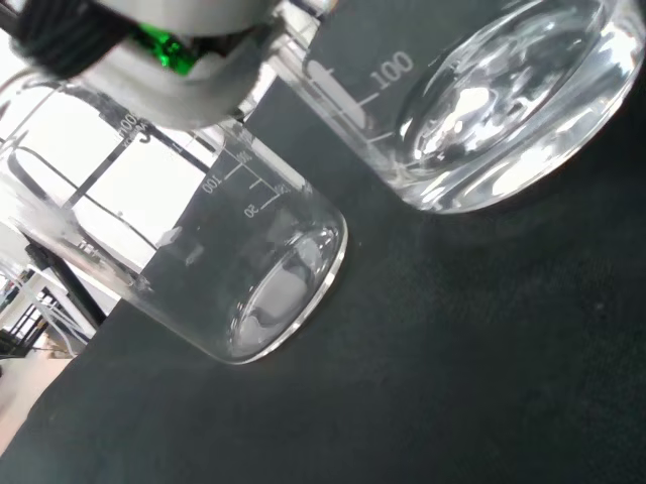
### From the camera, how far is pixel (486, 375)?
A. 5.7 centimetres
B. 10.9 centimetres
B. 10.9 centimetres

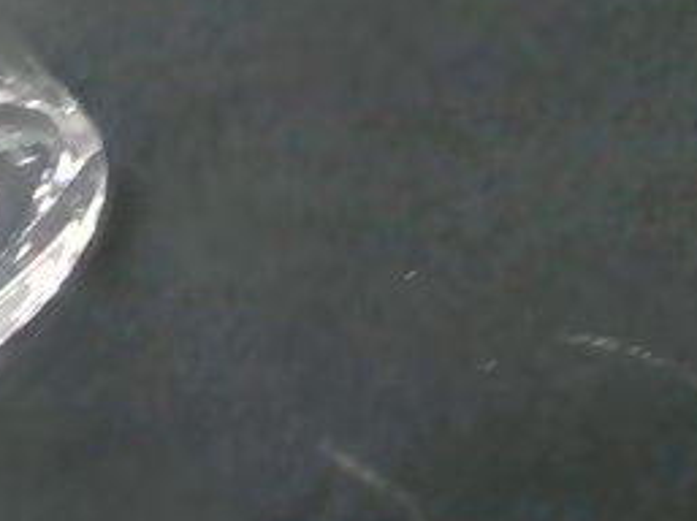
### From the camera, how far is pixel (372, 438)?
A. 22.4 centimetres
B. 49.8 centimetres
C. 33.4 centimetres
A. 22.4 centimetres

